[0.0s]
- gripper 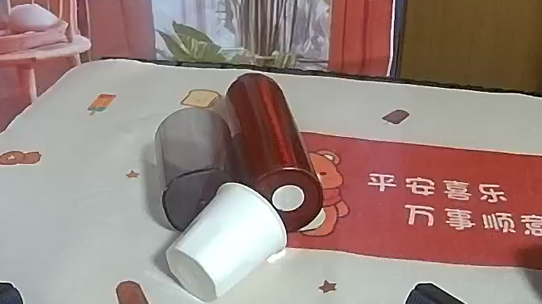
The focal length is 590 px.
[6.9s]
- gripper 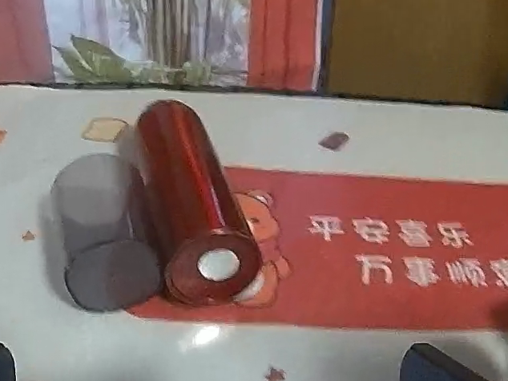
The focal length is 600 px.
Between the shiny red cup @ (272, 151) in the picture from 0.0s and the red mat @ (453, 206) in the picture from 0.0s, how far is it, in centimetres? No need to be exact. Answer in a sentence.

The straight-line distance between the red mat @ (453, 206) in the picture from 0.0s and the shiny red cup @ (272, 151) in the picture from 0.0s is 17 cm.

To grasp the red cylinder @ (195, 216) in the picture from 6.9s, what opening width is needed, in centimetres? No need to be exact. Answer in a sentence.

To grasp the red cylinder @ (195, 216) in the picture from 6.9s, the gripper must open about 6 cm.

